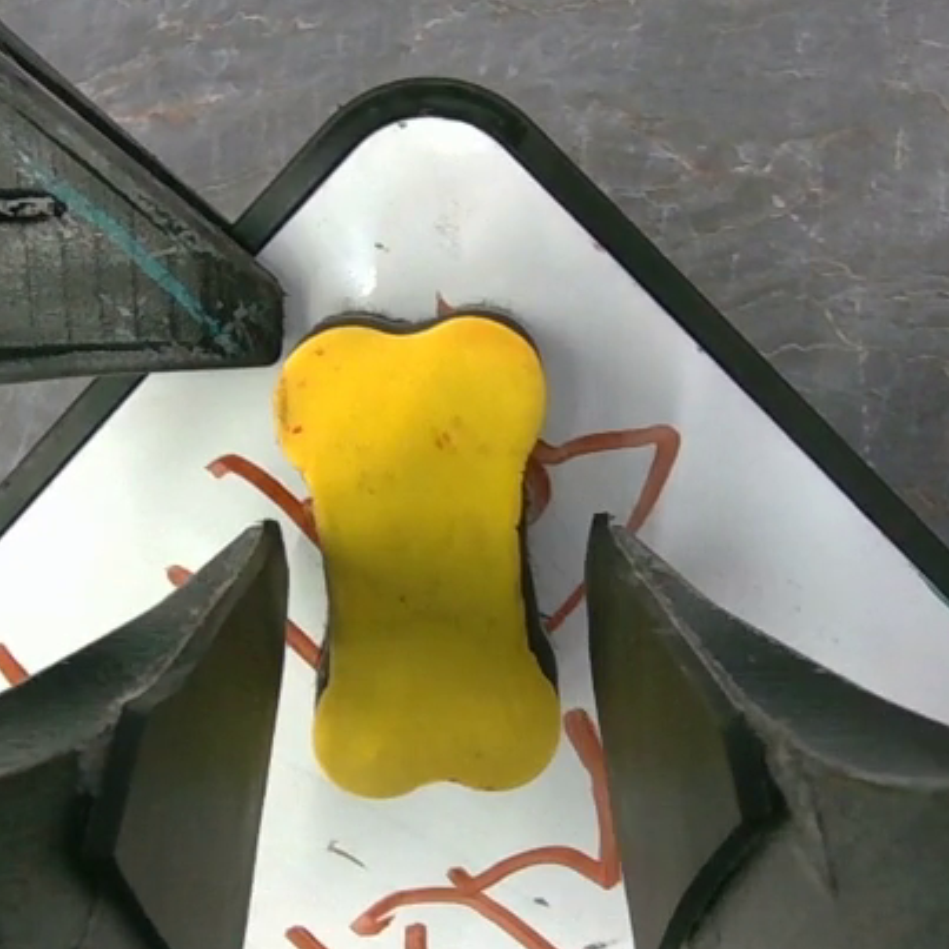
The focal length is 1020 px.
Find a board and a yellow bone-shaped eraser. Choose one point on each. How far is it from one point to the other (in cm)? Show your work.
Board: pixel (773, 500), depth ≈ 16.1 cm
Yellow bone-shaped eraser: pixel (420, 549), depth ≈ 14.3 cm
Offset in the image plane ≈ 5.6 cm
Depth offset = 16.1 - 14.3 = 1.8 cm
Distance = sqrt(offset in the image plane^2 + depth offset^2) = sqrt(5.6^2 + 1.8^2) = 5.9 cm
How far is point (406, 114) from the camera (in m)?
0.146
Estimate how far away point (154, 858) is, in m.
0.079
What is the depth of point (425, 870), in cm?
17.5
